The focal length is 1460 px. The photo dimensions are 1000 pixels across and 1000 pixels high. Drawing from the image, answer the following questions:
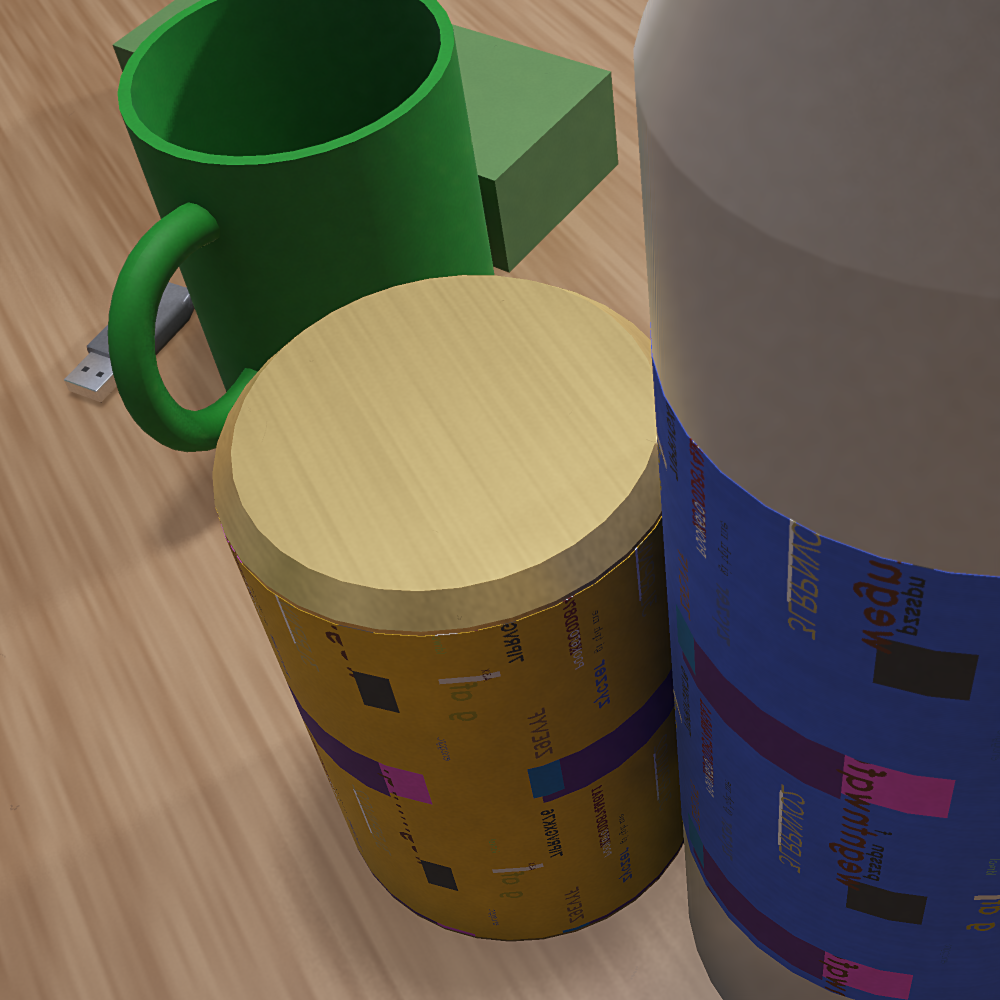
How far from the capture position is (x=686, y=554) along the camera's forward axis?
0.586 ft

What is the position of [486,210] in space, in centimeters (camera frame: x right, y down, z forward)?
(-0.4, -7.9, 39.9)

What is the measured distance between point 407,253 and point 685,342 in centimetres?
19.3

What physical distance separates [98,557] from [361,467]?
0.540 ft

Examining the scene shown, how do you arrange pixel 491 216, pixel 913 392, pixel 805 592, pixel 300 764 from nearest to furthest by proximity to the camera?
pixel 913 392 → pixel 805 592 → pixel 300 764 → pixel 491 216

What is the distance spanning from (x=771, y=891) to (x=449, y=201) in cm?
18.3

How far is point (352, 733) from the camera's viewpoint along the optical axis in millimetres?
232

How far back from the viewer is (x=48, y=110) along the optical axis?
49.7cm

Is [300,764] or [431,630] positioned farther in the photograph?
[300,764]

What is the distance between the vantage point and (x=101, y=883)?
0.991 feet

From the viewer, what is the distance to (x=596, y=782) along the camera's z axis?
0.794 ft

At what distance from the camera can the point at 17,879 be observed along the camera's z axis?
0.305m

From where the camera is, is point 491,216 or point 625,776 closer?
point 625,776

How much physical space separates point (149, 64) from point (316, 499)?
172mm

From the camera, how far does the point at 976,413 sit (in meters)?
0.127

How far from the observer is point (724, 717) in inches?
7.59

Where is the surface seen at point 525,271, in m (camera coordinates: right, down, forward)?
(0.007, -0.064, 0.411)
